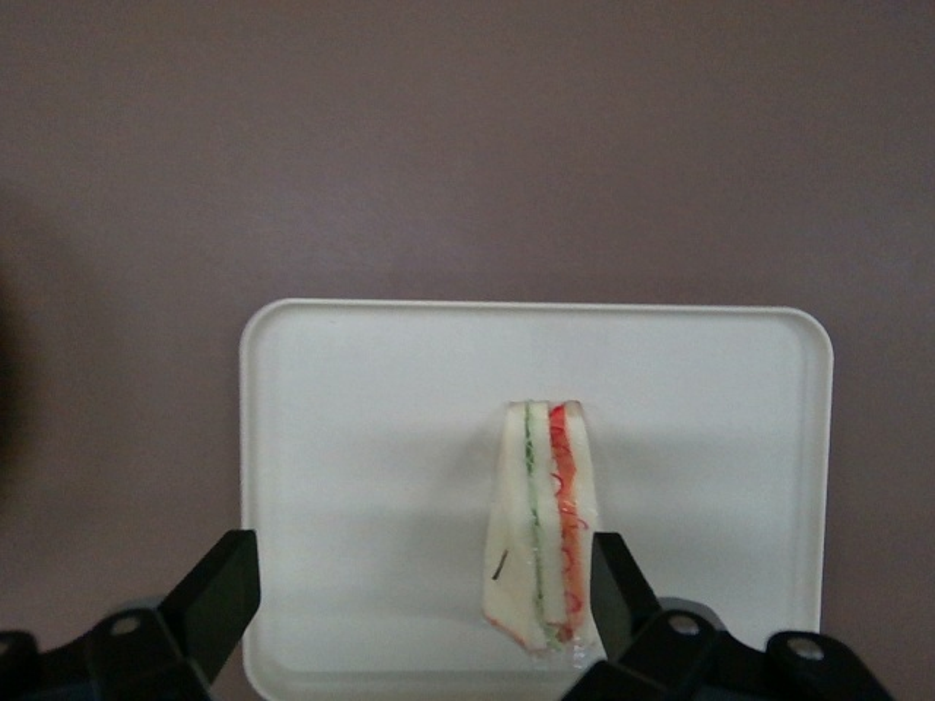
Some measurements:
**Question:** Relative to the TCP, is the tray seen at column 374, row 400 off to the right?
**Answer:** No

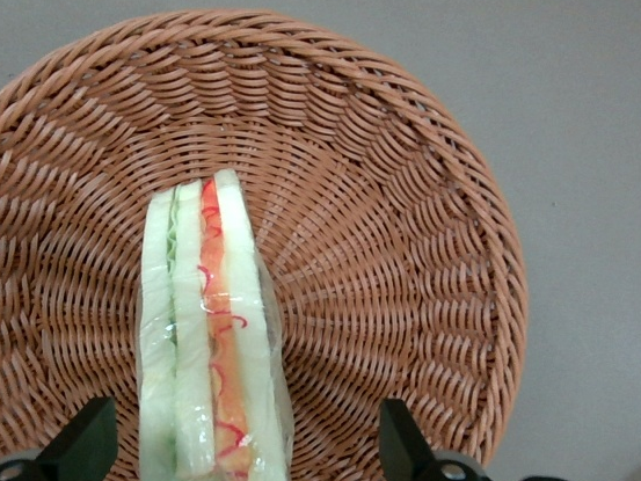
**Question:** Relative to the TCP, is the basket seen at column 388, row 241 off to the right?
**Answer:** Yes

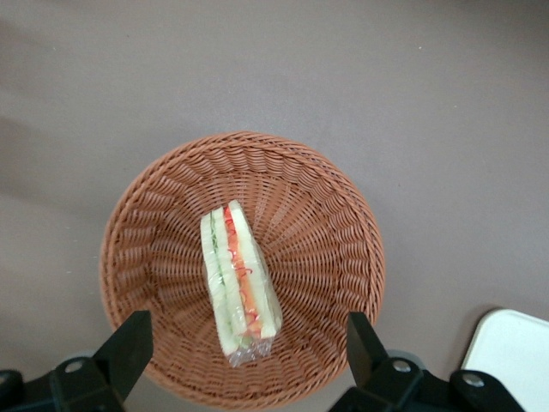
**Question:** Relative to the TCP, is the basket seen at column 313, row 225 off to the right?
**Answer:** Yes

